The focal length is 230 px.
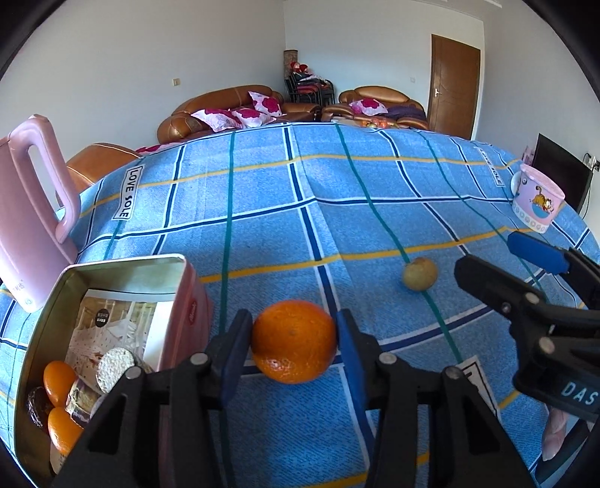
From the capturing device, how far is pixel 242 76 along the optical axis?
96.78 inches

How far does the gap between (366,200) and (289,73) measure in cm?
402.8

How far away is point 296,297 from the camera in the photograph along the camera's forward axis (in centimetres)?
16.3

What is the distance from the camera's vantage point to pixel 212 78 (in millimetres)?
2082

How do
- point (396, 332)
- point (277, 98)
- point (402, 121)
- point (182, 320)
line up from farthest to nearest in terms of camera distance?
point (277, 98) → point (402, 121) → point (396, 332) → point (182, 320)

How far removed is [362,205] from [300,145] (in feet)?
0.406

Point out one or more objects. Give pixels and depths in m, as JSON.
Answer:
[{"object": "orange", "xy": [293, 341], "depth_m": 0.102}]

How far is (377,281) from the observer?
0.168 metres

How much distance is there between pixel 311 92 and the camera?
9.764 ft

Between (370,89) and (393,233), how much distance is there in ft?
12.490

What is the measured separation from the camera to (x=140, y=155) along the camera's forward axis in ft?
2.629

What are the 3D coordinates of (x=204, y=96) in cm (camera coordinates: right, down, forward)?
(-100.0, -180.9, 198.5)

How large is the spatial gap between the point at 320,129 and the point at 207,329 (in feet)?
0.980

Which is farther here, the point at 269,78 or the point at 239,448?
the point at 269,78

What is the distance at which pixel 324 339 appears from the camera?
105mm

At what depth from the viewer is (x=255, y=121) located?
2.066 m

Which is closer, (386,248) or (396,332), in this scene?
(396,332)

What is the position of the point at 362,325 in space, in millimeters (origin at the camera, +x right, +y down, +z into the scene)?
(46, 46, 142)
